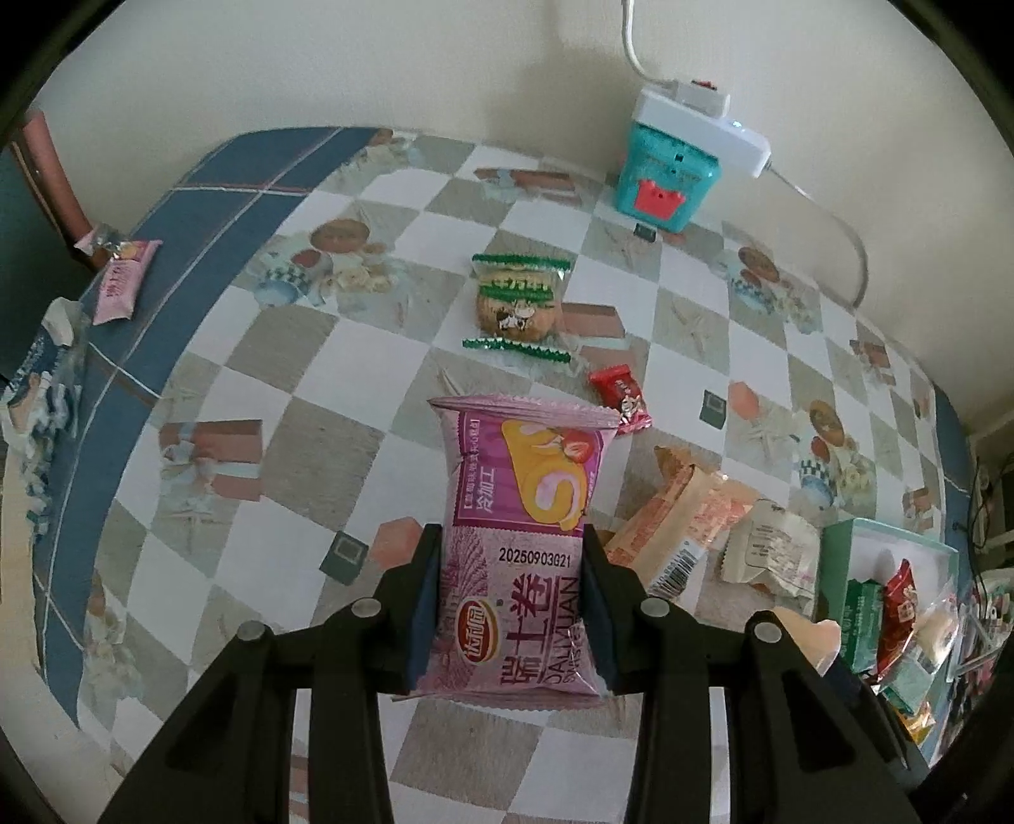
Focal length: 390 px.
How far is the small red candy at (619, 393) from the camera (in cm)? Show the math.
Actual size ≈ 4.3 cm
Opposite edges: (604, 368), (641, 430)
Size in the image = √((641 − 604)² + (430 − 368)²) = 72 px
Depth = focal length × actual size / size in the image = 390 × 4.3 / 72 = 23.3 cm
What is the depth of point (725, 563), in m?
0.20
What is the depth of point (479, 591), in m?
0.10
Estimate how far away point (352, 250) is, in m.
0.25
